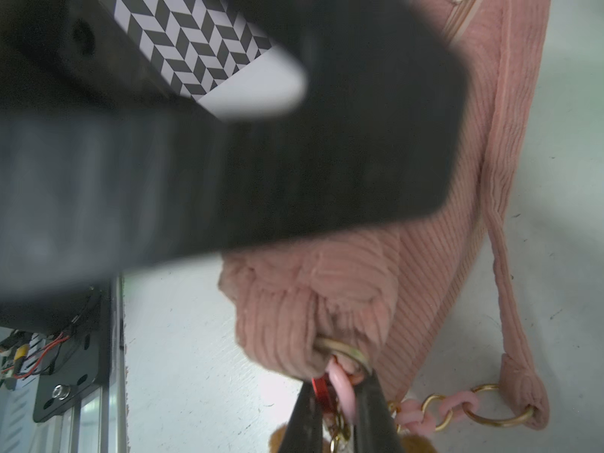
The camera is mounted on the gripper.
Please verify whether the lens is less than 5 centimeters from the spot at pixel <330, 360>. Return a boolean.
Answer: false
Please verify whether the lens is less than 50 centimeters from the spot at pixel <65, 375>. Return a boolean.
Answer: true
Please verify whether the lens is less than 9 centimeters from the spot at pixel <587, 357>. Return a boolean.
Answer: false
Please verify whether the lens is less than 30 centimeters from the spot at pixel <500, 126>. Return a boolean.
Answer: true
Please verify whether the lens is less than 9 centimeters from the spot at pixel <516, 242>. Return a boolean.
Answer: false
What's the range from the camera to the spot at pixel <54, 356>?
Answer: The spot at pixel <54, 356> sits about 27.6 centimeters away.
